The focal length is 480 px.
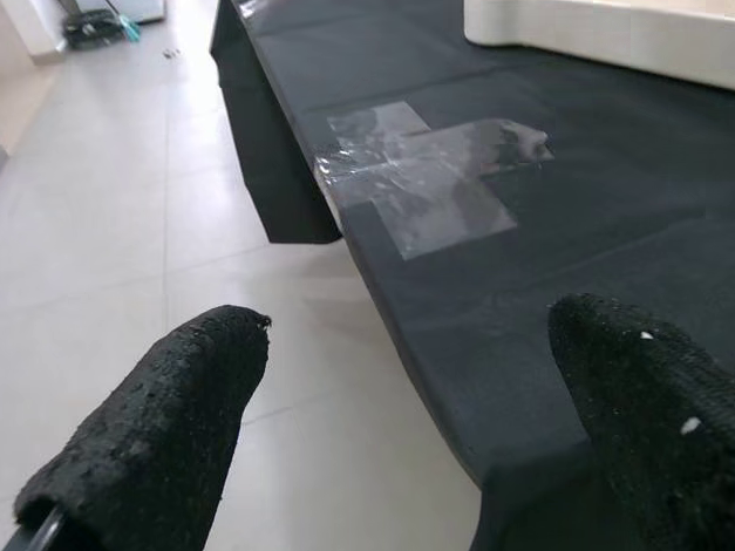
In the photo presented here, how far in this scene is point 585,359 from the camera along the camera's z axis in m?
0.087

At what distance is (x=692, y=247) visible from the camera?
18.2cm

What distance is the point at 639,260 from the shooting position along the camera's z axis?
7.14 inches

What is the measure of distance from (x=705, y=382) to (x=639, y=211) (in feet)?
0.527

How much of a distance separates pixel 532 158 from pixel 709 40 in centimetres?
12.0

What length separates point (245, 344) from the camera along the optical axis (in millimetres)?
94

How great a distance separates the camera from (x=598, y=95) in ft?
0.910

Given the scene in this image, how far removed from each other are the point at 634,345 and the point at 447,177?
0.573 feet

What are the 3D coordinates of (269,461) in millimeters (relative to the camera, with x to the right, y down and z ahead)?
(-171, 323, 836)

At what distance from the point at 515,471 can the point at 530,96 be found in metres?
0.234

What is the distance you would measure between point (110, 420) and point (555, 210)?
0.635 feet

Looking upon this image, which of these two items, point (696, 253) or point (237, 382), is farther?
point (696, 253)

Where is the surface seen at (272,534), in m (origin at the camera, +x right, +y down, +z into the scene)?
(-0.148, 0.403, 0.750)

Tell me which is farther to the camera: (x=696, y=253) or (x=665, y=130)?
(x=665, y=130)

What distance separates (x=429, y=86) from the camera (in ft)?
1.042

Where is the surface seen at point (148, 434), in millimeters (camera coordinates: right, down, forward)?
(-27, 20, 60)

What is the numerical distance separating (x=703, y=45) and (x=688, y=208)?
121mm

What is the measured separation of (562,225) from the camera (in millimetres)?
202

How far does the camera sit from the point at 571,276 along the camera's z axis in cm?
18.0

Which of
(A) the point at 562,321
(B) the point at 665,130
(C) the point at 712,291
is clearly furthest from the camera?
(B) the point at 665,130

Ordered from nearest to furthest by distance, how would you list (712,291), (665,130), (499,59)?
(712,291), (665,130), (499,59)

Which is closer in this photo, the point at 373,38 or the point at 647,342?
the point at 647,342

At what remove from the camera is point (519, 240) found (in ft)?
0.648
